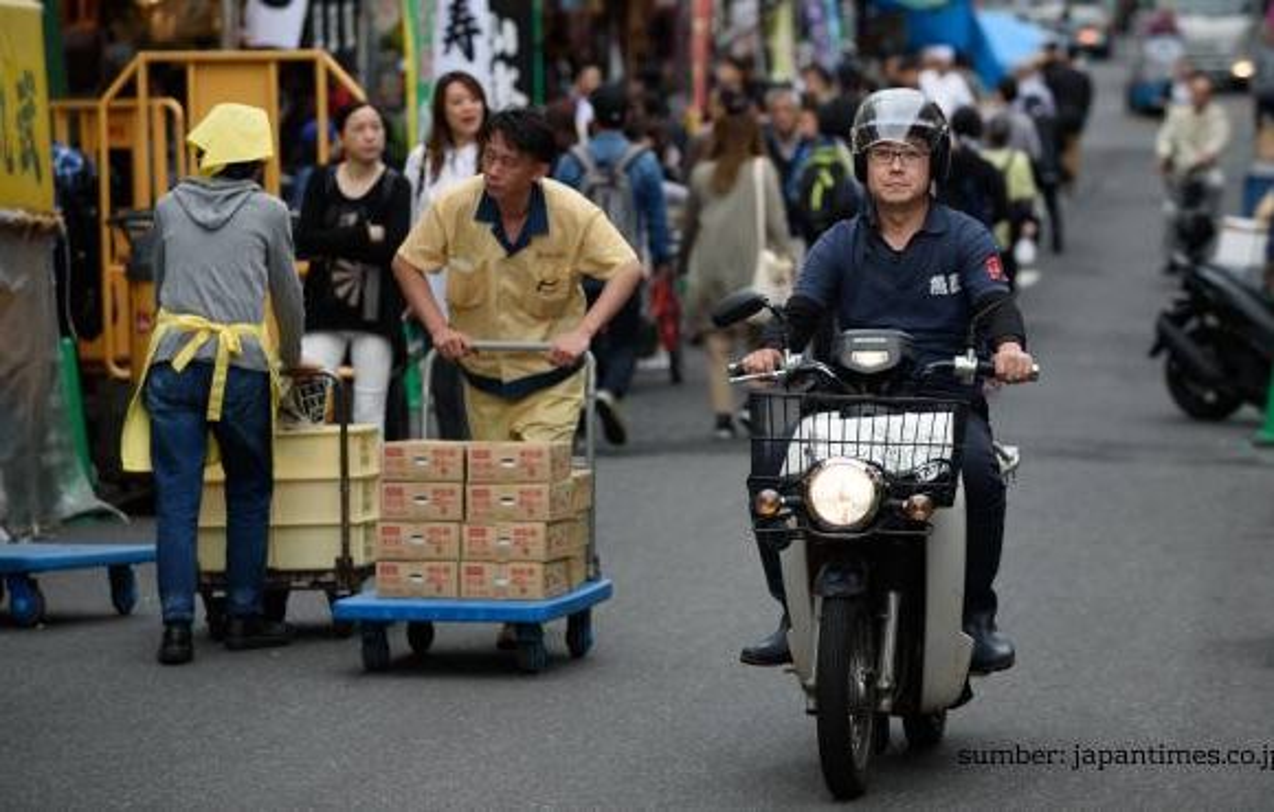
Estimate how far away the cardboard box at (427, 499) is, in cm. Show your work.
Edge pixels: (379, 501), (464, 502)
Actual size ≈ 28.8 cm
Size in the image = √((464 - 379)² + (502 - 501)²) = 85 px
Focal length ≈ 2930 px
Depth = focal length · actual size / size in the image = 2930 · 28.8 / 85 = 992.8 cm
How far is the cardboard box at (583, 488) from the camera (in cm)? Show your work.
Edge pixels: (582, 467), (582, 511)
Actual size ≈ 15.0 cm
Size in the image = 511 - 467 = 44 px
Depth = focal length · actual size / size in the image = 2930 · 15.0 / 44 = 998.9 cm
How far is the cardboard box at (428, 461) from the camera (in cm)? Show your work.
Edge pixels: (381, 461), (465, 462)
Actual size ≈ 28.6 cm
Size in the image = √((465 - 381)² + (462 - 461)²) = 84 px
Depth = focal length · actual size / size in the image = 2930 · 28.6 / 84 = 997.6 cm
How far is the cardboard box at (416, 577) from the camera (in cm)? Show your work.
Edge pixels: (373, 579), (458, 579)
Actual size ≈ 28.5 cm
Size in the image = 458 - 373 = 85 px
Depth = focal length · actual size / size in the image = 2930 · 28.5 / 85 = 982.4 cm
